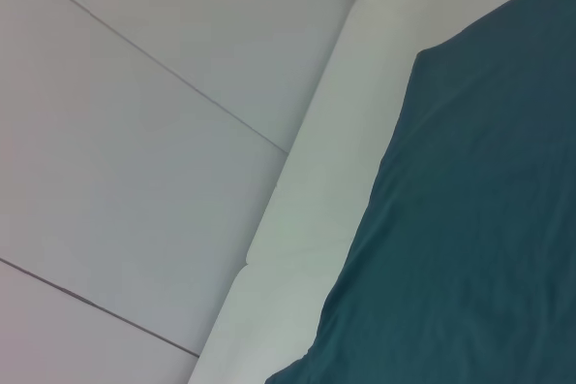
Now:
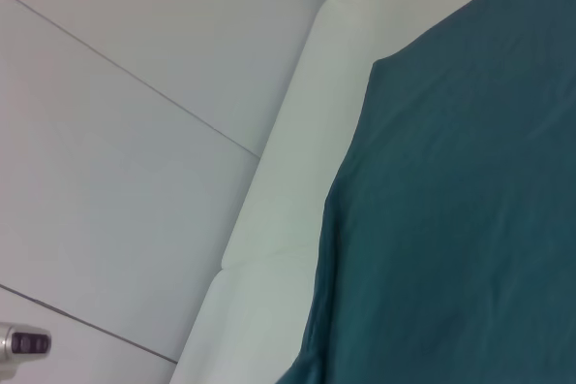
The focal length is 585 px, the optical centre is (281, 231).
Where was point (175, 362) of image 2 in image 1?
[197, 355]
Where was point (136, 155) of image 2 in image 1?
[164, 147]
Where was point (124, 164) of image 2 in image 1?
[153, 155]
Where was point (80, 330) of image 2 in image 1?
[105, 320]
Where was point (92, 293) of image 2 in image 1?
[117, 283]
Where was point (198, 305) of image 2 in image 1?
[222, 300]
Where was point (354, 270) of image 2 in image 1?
[386, 271]
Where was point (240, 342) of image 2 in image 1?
[264, 339]
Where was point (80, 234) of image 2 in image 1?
[108, 224]
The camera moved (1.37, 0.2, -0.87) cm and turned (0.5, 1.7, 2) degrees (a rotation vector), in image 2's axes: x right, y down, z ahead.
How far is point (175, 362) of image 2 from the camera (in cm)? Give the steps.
In image 1: (197, 355)
Lens distortion: small
Without the rotation = (197, 355) rotated by (-0.5, -1.7, -2) degrees = (184, 364)
Disparity in x = 184 - 175 = 9 px, too small to triangulate
Estimated depth ≈ 91.1 cm
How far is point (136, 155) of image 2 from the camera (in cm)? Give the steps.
In image 1: (164, 147)
Lens distortion: small
Without the rotation = (164, 147) rotated by (-0.5, -1.7, -2) degrees = (143, 156)
Disparity in x = 143 - 136 = 7 px, too small to triangulate
Estimated depth ≈ 90.4 cm
